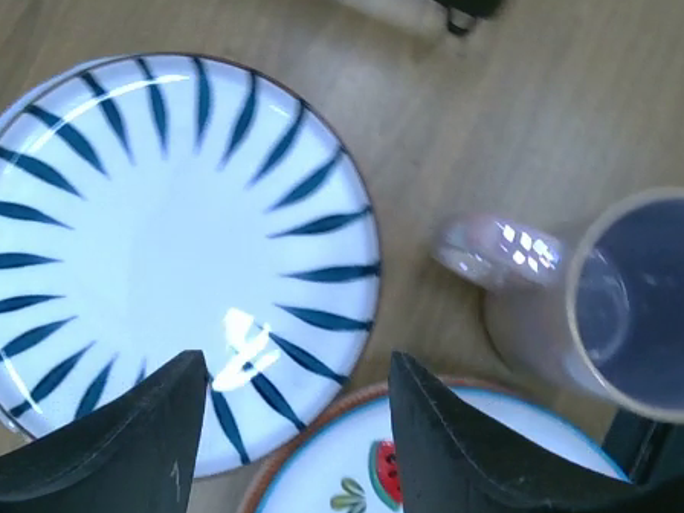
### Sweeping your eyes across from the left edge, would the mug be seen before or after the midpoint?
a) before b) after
b

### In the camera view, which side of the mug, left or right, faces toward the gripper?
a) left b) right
a

